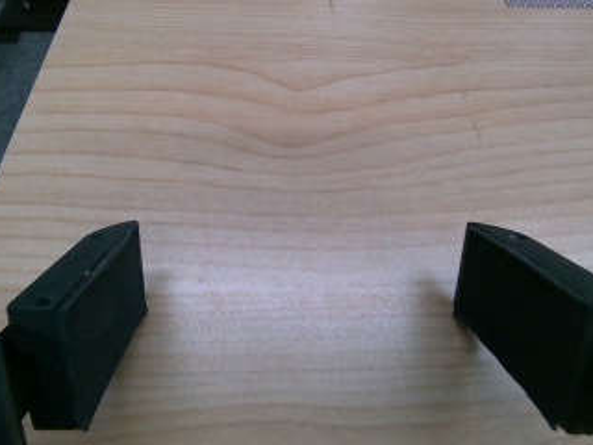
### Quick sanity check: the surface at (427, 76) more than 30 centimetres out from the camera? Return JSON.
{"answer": false}

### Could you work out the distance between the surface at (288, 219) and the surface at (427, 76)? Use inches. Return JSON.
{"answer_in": 3}

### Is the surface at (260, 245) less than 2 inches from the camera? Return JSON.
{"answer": false}

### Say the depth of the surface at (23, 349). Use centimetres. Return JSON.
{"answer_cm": 6}

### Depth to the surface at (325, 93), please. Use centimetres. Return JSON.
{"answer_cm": 14}

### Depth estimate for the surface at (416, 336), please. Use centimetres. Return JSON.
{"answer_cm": 10}

